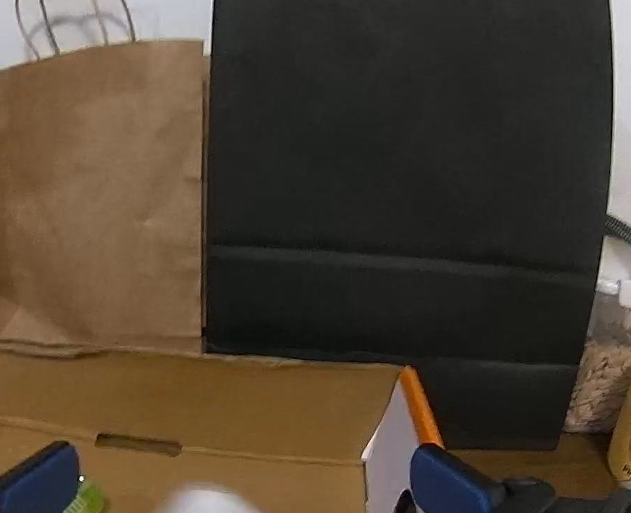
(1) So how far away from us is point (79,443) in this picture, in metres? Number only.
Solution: 0.30
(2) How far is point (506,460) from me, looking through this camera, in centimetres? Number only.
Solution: 32
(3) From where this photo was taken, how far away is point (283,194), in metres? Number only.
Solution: 0.31
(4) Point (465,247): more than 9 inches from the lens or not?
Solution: Yes.
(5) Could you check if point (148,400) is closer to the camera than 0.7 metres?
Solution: Yes.
